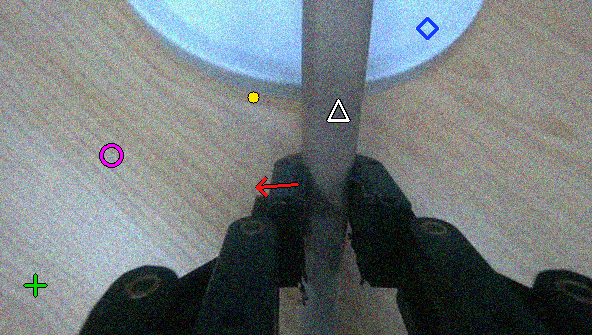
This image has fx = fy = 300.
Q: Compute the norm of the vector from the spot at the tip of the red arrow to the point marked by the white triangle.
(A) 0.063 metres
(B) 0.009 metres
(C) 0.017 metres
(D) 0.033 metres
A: (A) 0.063 metres
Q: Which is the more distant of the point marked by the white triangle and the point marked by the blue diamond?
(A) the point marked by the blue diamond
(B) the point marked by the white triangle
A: (A) the point marked by the blue diamond
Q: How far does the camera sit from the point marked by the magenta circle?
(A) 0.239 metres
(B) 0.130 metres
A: (B) 0.130 metres
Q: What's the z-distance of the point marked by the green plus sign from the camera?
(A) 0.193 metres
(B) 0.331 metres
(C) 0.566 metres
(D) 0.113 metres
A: (D) 0.113 metres
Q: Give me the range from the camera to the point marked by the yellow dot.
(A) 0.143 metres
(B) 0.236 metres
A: (A) 0.143 metres
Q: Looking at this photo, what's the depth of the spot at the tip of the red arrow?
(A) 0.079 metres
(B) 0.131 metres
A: (B) 0.131 metres
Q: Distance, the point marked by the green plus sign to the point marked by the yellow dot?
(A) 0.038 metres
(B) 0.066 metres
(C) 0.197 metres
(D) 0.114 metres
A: (D) 0.114 metres
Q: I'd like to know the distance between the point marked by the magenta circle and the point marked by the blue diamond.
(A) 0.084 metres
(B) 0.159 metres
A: (B) 0.159 metres
